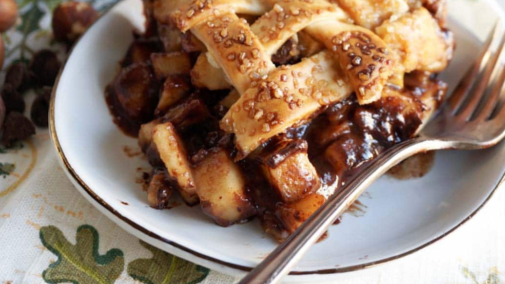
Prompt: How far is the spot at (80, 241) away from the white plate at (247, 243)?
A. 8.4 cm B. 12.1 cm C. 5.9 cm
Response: C

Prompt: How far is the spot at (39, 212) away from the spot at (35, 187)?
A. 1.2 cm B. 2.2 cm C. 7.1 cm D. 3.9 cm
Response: A

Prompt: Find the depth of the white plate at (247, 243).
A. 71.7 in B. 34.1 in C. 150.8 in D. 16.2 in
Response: D

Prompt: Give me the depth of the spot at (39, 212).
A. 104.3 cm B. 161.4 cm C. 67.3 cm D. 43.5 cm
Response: D

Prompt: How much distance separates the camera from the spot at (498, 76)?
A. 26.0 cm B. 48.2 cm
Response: B

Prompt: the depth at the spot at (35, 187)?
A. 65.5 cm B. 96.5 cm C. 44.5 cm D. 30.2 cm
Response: C

